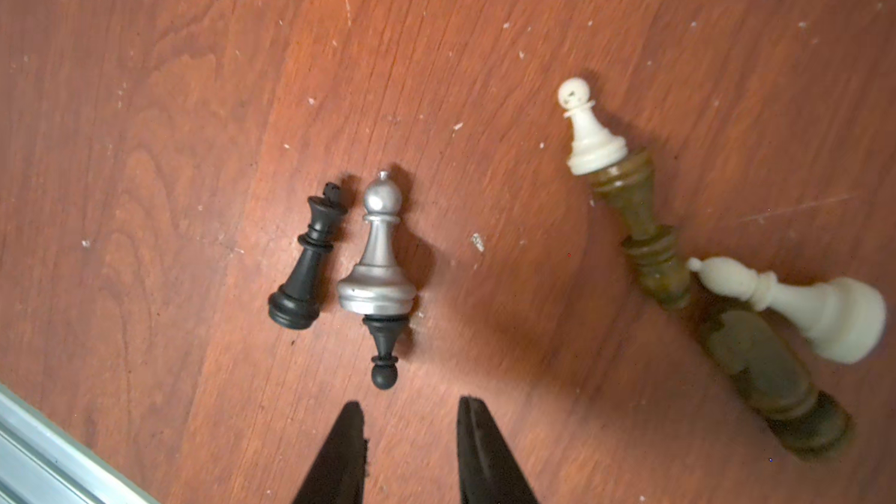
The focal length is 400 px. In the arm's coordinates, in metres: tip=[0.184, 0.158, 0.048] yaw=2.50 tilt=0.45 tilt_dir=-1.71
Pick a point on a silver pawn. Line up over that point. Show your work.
Silver pawn: pixel (378, 294)
Where the gripper would land: (449, 350)
Offset right in the image ≈ -0.020 m
Offset up in the image ≈ 0.021 m
Image right, in the arm's axes = (cos(yaw), sin(yaw)) = (cos(2.50), sin(2.50)) = (-0.801, 0.598)
Image up, in the arm's axes = (-sin(yaw), cos(yaw)) = (-0.598, -0.801)
Move = offset right × image right + offset up × image up = -0.020 × (-0.801, 0.598) + 0.021 × (-0.598, -0.801) = (0.003, -0.029) m
New position = tip + move = (0.184, 0.158) + (0.003, -0.029) = (0.187, 0.129) m
Length of the move = √(0.003² + (-0.029)²) = 0.029 m
Lined up before the move (within 0.02 m)? 0.029 ≥ 0.02, so no
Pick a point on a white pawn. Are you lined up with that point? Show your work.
White pawn: pixel (598, 148)
Where the gripper would land: (449, 350)
Offset right in the image ≈ 0.042 m
Offset up in the image ≈ 0.063 m
Image right, in the arm's axes = (cos(yaw), sin(yaw)) = (cos(2.50), sin(2.50)) = (-0.801, 0.598)
Image up, in the arm's axes = (-sin(yaw), cos(yaw)) = (-0.598, -0.801)
Move = offset right × image right + offset up × image up = 0.042 × (-0.801, 0.598) + 0.063 × (-0.598, -0.801) = (-0.071, -0.025) m
New position = tip + move = (0.184, 0.158) + (-0.071, -0.025) = (0.113, 0.133) m
Length of the move = √((-0.071)² + (-0.025)²) = 0.075 m
Lined up (within 0.02 m)? 0.075 ≥ 0.02, so no
